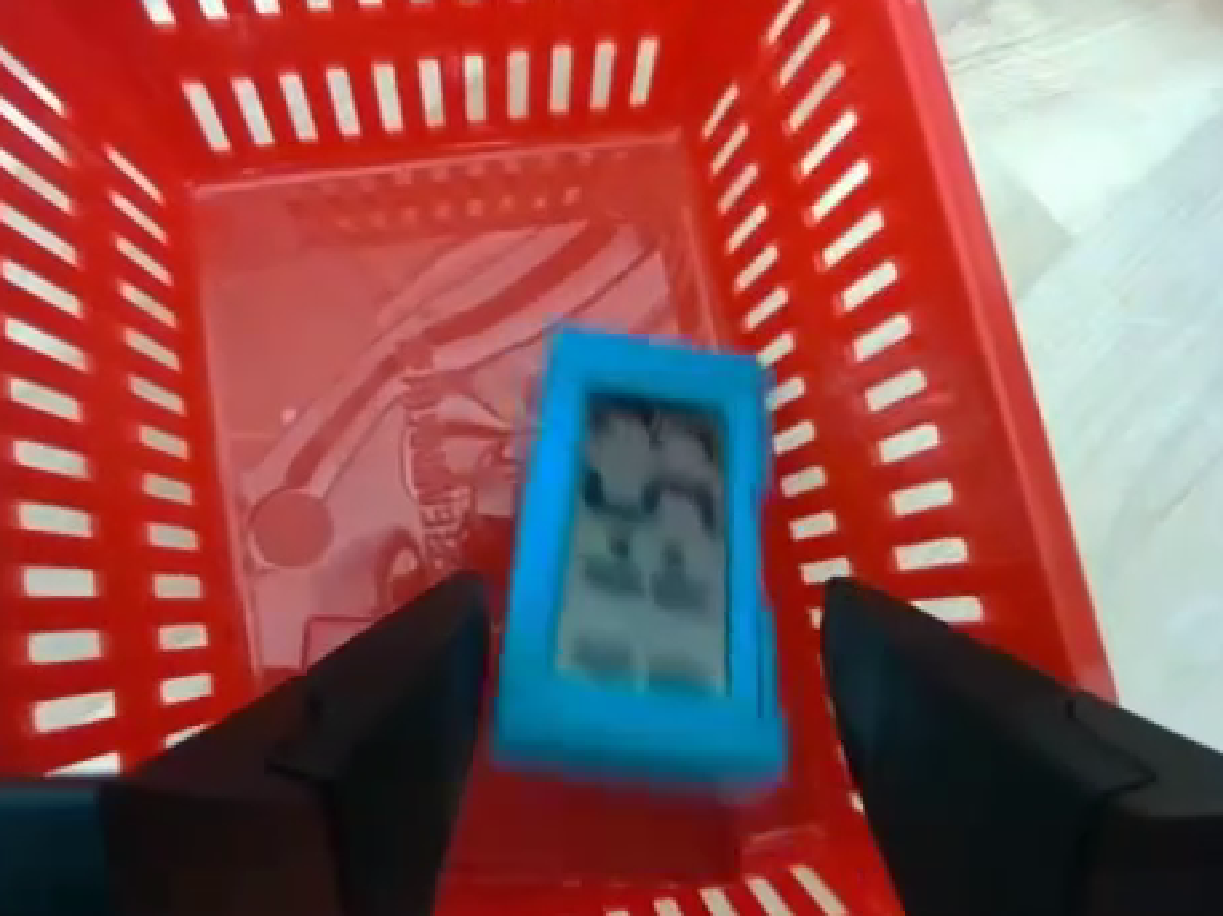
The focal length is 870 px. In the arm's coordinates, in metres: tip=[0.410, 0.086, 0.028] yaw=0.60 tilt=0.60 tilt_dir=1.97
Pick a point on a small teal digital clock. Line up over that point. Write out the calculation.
Small teal digital clock: at (631, 423)
Spot straight below the gripper: (644, 613)
Offset right in the image ≈ -0.001 m
Offset up in the image ≈ 0.025 m
Image right, in the arm's axes = (cos(yaw), sin(yaw)) = (cos(0.60), sin(0.60)) = (0.825, 0.565)
Image up, in the arm's axes = (-sin(yaw), cos(yaw)) = (-0.565, 0.825)
Move = offset right × image right + offset up × image up = -0.001 × (0.825, 0.565) + 0.025 × (-0.565, 0.825) = (-0.015, 0.020) m
Target = tip + move = (0.410, 0.086) + (-0.015, 0.020) = (0.395, 0.106) m
Distance to move = √((-0.015)² + 0.020²) = 0.025 m
Already lined up (within 0.02 m)? 0.025 ≥ 0.02, so no
